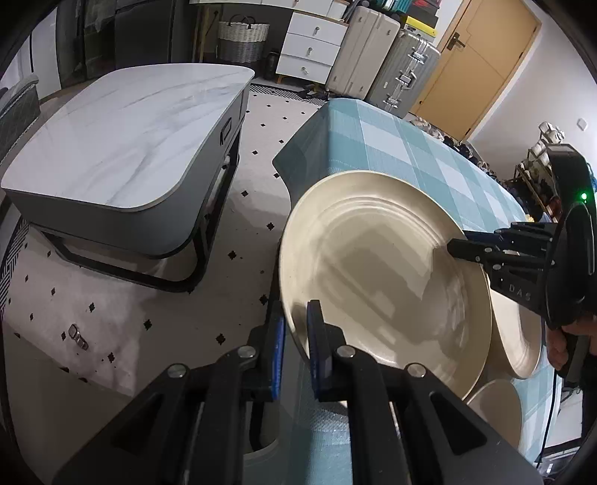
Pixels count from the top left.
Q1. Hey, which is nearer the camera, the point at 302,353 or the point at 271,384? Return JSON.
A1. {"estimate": "point at 271,384"}

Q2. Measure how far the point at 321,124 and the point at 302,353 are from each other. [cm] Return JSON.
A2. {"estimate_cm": 29.5}

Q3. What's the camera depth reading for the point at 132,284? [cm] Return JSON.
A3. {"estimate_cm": 49.3}

